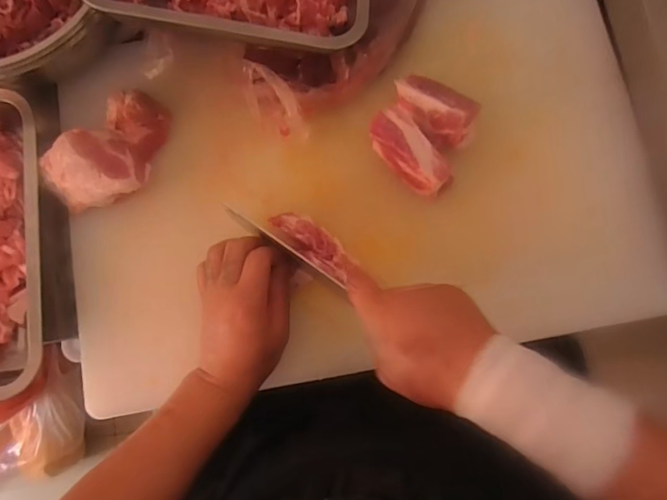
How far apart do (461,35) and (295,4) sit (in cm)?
18.8

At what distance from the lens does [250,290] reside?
41.6 centimetres

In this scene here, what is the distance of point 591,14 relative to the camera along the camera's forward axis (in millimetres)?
535

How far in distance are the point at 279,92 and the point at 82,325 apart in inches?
12.01

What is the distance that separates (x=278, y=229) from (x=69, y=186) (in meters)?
0.21

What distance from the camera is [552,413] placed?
0.30m

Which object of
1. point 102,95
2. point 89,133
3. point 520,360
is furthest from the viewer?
point 102,95

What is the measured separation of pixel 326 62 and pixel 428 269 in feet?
0.79

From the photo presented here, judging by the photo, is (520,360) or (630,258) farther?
(630,258)

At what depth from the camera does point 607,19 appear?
54.2 centimetres

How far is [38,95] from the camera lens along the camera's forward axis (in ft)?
1.74

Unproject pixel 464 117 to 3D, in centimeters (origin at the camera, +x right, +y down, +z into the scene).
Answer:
(12.7, -12.9, 47.4)

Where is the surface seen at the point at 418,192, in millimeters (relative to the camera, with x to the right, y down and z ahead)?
(87, -59, 499)

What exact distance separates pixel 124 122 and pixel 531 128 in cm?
41.7

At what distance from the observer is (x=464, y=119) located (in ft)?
1.56

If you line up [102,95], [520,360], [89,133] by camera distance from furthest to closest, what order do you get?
[102,95], [89,133], [520,360]

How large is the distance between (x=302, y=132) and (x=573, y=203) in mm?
278

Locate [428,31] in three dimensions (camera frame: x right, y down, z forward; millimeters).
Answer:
(105, -242, 538)

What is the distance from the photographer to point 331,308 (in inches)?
18.81

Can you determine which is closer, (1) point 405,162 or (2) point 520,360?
(2) point 520,360

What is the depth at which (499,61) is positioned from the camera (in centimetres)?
51.8

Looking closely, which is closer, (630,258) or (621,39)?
(630,258)

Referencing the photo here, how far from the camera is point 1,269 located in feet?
1.57
